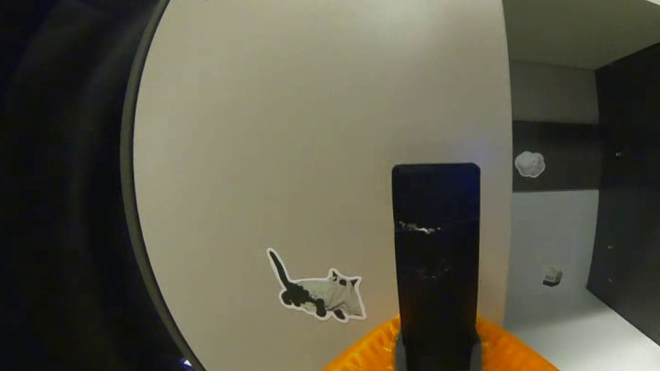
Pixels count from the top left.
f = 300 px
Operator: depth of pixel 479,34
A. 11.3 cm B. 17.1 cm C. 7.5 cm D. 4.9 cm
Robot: A.
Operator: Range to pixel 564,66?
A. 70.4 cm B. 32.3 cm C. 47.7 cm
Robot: B.
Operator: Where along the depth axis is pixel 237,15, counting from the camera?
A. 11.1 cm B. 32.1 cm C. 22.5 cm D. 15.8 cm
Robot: D.
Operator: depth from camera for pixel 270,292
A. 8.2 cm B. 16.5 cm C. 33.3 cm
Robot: B.
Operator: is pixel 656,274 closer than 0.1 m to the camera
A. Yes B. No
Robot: B.
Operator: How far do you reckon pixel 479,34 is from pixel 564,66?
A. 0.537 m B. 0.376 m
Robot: B.
